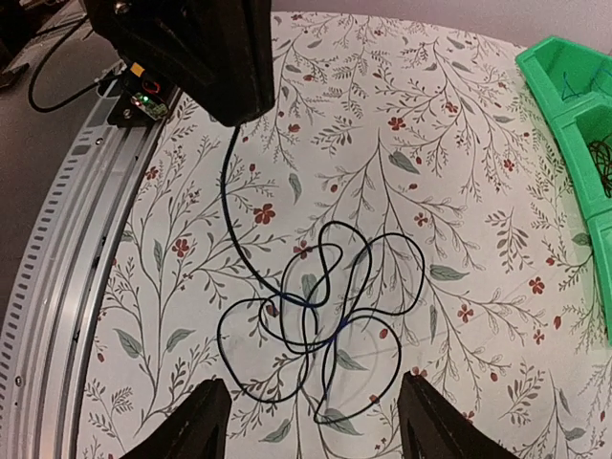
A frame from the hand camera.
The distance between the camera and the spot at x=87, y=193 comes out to 29.2 centimetres.
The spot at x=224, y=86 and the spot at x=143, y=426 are 24.7 centimetres apart.
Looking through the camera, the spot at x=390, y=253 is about 25.5 centimetres away.
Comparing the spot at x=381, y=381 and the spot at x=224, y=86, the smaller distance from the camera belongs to the spot at x=224, y=86.
